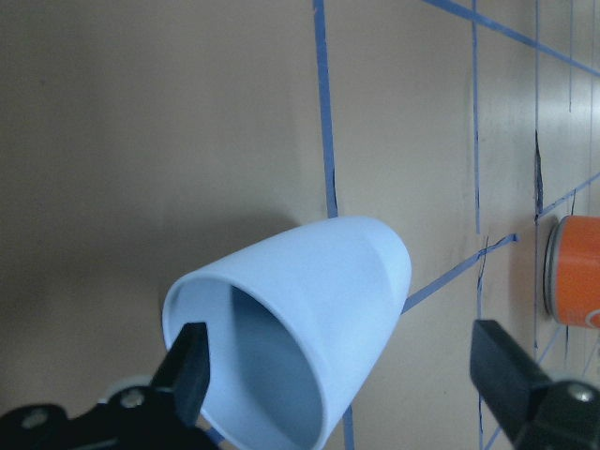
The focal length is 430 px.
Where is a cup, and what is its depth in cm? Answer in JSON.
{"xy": [301, 308], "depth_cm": 15.1}
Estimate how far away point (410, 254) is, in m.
0.35
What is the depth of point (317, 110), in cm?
25.4
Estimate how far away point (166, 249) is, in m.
0.18
